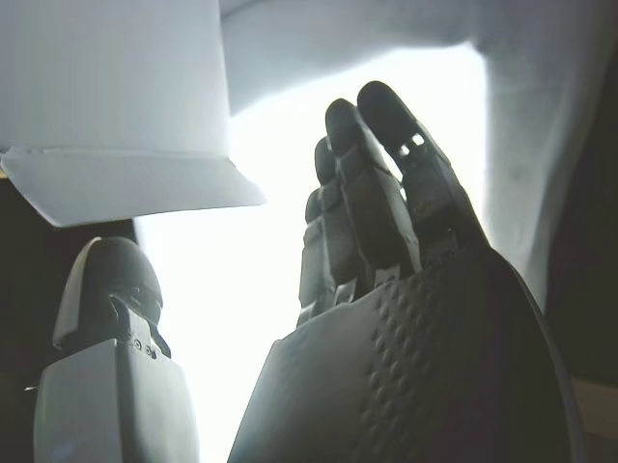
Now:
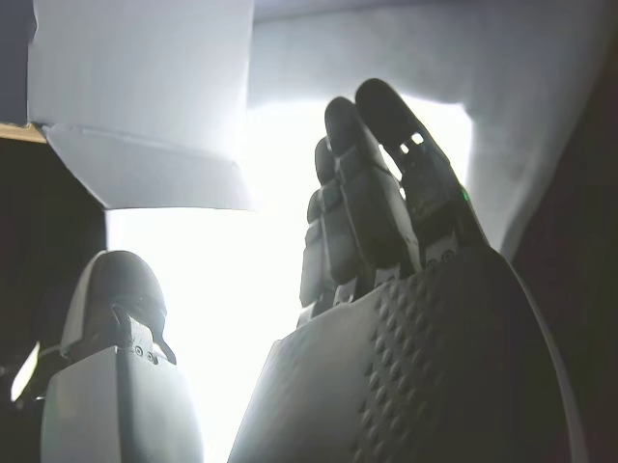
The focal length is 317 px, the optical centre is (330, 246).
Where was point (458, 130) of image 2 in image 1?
[469, 75]
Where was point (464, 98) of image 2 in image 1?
[472, 36]
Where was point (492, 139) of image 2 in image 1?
[512, 76]
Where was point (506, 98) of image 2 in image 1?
[521, 25]
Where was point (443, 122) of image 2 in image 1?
[450, 69]
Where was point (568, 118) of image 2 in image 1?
[602, 31]
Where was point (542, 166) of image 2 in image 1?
[578, 96]
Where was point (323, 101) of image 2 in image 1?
[316, 78]
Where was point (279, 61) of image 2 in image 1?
[266, 46]
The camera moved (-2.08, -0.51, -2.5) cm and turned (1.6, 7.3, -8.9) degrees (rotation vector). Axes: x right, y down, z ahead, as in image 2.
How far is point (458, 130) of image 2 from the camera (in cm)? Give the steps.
Match in image 1: (469, 75)
Lens distortion: small
With the camera's turn undone = (469, 75) rotated by (-1.6, -7.3, 8.9) degrees = (444, 113)
Disparity in y = 113 - 130 = -17 px
Pixels from centre = 113 - 246 = -133 px
Depth = (focal length · move down - pixels from centre · move ahead) / disparity = (317 · (-0.51) - (-133) · (-2.5)) / (-17) = (-161.67 - 332.5) / (-17) = -494.17 / (-17) = 29.1 cm
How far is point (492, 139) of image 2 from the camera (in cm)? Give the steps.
Match in image 1: (512, 76)
Lens distortion: small
With the camera's turn undone = (512, 76) rotated by (-1.6, -7.3, 8.9) degrees = (481, 122)
Disparity in y = 122 - 139 = -17 px
Pixels from centre = 122 - 246 = -124 px
Depth = (focal length · move down - pixels from centre · move ahead) / disparity = (317 · (-0.51) - (-124) · (-2.5)) / (-17) = (-161.67 - 310) / (-17) = -471.67 / (-17) = 27.7 cm
